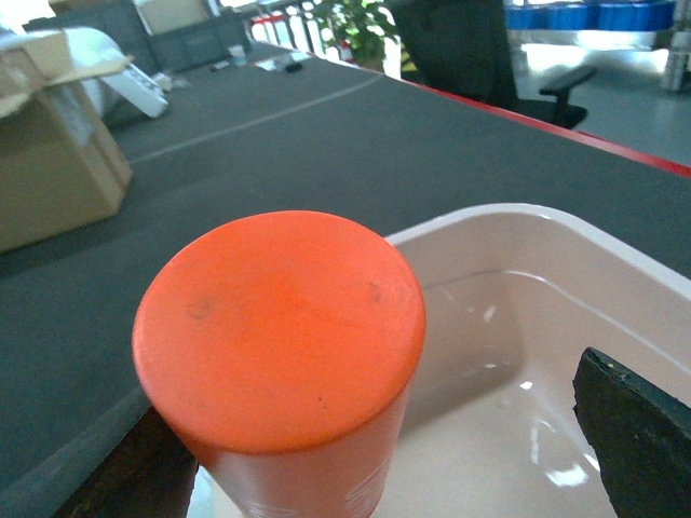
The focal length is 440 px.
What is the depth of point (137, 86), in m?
1.482
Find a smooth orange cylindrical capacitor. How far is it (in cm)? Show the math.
Pixel: (282, 346)
Edges: (135, 323), (406, 397)
Size in the image = sqrt((406 - 135)^2 + (397 - 323)^2) = 281 px
Physical size ≈ 4.3 cm
Depth = focal length * physical size / size in the image = 440 * 4.3 / 281 = 6.7 cm
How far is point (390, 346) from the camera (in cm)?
6.3
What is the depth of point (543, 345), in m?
0.311
